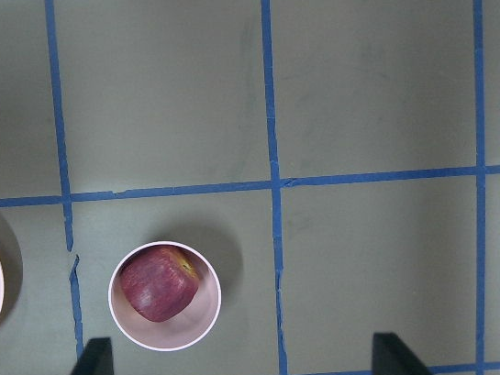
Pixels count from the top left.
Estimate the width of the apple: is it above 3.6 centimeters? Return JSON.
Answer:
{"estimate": true}
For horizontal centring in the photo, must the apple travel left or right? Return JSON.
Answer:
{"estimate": "right"}
